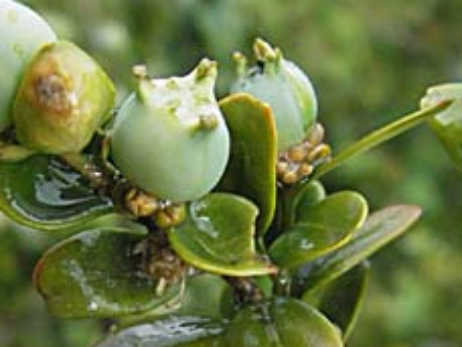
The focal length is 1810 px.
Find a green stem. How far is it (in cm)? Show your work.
Position in the image: (381, 136)
Opposite edges: (313, 175), (450, 100)
Apparent size = √((450 - 313)² + (175 - 100)²) = 156 px
Physical size ≈ 1.0 cm
Distance from the camera = focal length × physical size / apparent size = 1810 × 1.0 / 156 = 11.6 cm
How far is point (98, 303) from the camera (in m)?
0.118
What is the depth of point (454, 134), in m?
0.123
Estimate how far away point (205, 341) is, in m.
0.123
